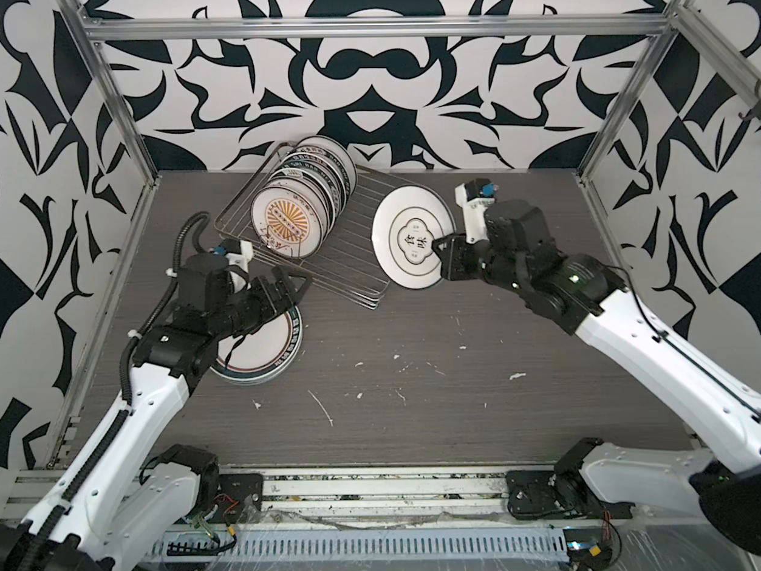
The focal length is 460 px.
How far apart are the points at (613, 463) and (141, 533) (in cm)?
58.7
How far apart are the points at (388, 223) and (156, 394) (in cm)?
45.9
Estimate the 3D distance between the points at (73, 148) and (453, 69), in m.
0.839
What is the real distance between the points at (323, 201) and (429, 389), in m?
0.432
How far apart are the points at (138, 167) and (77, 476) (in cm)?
92.0
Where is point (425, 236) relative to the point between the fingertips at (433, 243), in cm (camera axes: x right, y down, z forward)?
-1.2, -1.2, 1.0
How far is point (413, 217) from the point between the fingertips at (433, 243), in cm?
5.8
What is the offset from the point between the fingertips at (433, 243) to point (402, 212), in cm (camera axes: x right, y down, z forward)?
-4.6, -5.3, 4.2
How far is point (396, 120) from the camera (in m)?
1.148
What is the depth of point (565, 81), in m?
1.073
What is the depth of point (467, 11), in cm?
94.6
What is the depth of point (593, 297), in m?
0.497
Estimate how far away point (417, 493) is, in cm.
76.7
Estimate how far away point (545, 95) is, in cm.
110.1
